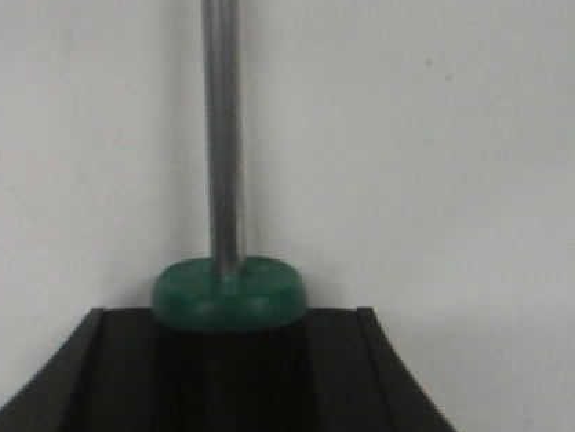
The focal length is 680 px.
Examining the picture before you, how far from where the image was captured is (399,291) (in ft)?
0.43

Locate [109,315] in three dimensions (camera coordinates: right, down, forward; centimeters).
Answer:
(-2.8, 1.6, 10.8)

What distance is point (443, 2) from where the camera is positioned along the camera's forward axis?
0.12m

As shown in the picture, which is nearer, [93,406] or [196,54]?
[93,406]

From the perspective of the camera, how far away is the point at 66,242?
121 millimetres

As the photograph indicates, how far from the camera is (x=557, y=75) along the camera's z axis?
0.410 feet

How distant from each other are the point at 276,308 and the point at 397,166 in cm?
3.8

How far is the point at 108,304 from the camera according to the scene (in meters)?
0.12

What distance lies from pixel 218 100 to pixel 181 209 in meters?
0.03

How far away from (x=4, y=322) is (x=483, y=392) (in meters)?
0.09

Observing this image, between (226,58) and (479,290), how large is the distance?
0.218ft

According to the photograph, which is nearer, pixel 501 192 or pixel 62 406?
pixel 62 406

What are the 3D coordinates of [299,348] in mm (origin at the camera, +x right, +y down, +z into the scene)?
(2, 20, 106)

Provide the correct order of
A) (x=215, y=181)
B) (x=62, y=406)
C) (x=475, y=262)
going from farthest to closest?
(x=475, y=262), (x=215, y=181), (x=62, y=406)

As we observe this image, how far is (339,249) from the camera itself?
0.420ft

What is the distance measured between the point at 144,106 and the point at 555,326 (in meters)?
0.09

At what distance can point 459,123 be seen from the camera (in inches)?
4.92

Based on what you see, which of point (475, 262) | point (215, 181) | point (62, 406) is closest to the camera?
point (62, 406)

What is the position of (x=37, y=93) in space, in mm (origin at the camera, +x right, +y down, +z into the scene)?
(-43, -21, 114)

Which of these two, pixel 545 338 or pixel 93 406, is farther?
pixel 545 338

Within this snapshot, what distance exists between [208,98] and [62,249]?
40mm

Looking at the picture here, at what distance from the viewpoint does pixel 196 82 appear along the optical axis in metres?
0.12

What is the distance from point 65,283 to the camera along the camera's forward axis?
4.85 inches
